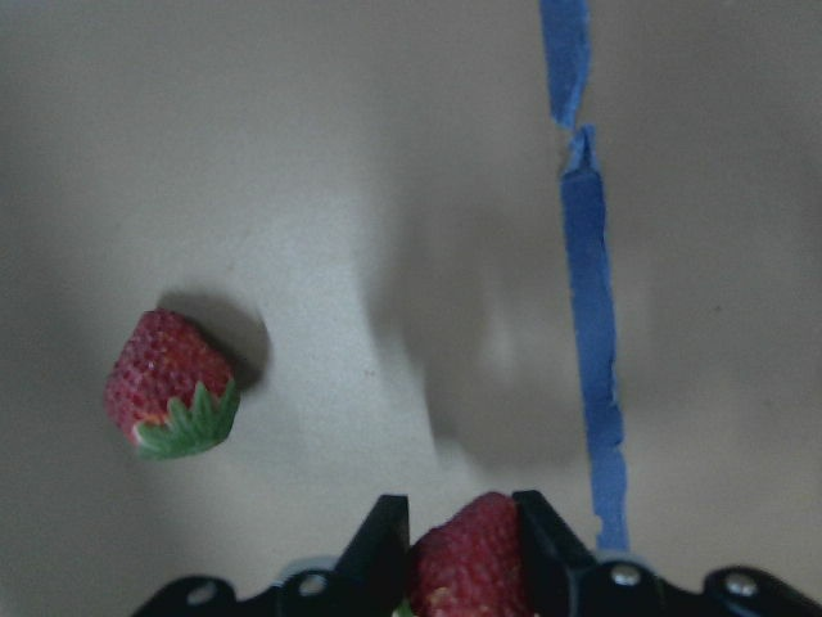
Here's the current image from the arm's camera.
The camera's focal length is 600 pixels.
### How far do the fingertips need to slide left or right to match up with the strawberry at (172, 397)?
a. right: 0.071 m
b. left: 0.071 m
b.

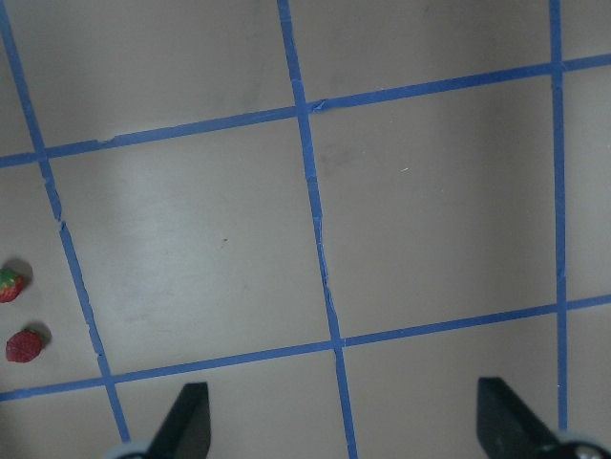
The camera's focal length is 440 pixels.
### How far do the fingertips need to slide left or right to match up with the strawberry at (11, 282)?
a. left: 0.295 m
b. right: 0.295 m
a.

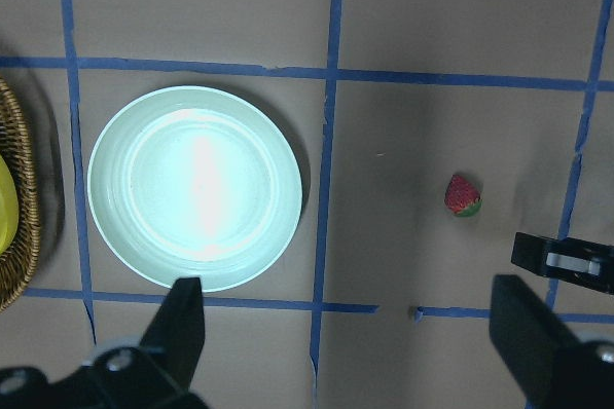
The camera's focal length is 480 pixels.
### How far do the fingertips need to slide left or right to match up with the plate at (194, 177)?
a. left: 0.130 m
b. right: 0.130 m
a.

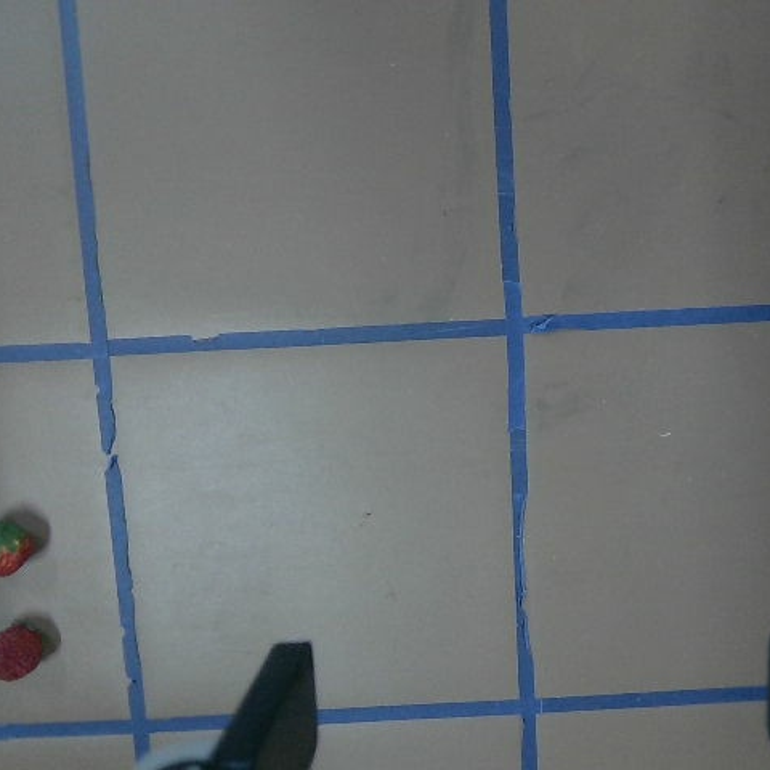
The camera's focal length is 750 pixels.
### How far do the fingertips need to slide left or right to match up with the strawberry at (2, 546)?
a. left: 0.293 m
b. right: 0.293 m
a.

